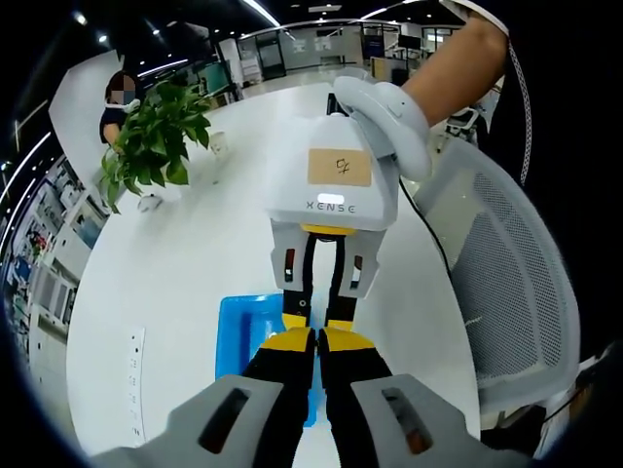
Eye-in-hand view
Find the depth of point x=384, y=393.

49 millimetres

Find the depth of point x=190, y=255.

378 millimetres

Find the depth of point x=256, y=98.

1205 millimetres

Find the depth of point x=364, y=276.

153 millimetres

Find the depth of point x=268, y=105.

989 millimetres

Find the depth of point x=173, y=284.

338 millimetres

